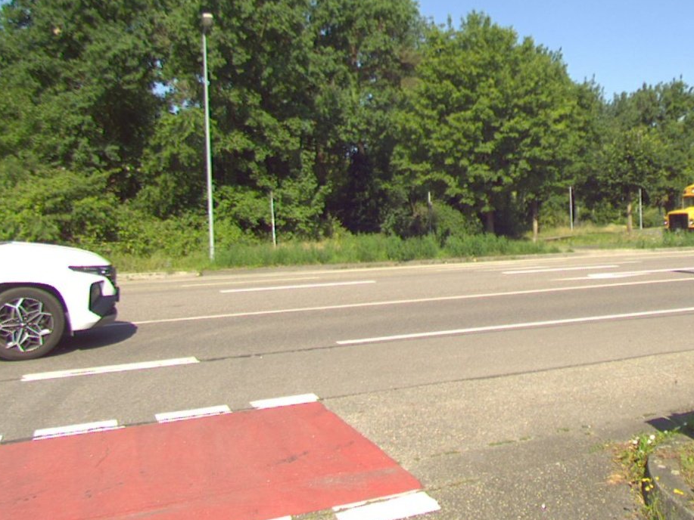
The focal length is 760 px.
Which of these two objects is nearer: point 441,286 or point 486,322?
point 486,322

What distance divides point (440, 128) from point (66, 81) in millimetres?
16360

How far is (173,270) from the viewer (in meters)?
23.7

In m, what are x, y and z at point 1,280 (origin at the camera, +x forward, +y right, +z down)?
(7.97, -3.33, 0.18)

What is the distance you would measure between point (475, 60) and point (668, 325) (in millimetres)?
23400

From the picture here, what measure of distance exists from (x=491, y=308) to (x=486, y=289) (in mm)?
2556

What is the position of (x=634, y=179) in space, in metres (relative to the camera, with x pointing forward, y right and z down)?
(43.62, 17.36, -4.70)

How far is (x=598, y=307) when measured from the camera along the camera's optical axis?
9513mm

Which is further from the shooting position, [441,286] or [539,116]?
[539,116]

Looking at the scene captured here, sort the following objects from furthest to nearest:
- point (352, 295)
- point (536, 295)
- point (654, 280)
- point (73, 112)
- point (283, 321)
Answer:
point (73, 112), point (654, 280), point (352, 295), point (536, 295), point (283, 321)

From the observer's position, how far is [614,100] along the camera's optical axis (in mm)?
69294

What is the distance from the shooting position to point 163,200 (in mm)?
33683

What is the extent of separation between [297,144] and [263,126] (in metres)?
1.77

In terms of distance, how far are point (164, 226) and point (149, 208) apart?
114cm

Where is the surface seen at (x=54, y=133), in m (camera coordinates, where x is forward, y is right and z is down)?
(29.52, -10.69, -4.59)

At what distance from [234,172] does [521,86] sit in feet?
44.8

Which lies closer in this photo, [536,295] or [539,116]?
[536,295]

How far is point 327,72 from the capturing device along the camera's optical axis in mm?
35633

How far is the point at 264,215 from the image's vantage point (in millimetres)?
33073

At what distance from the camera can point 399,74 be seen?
137ft

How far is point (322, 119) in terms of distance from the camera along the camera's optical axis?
3551cm

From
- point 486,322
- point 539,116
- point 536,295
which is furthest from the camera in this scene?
point 539,116

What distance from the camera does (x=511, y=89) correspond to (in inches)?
1096
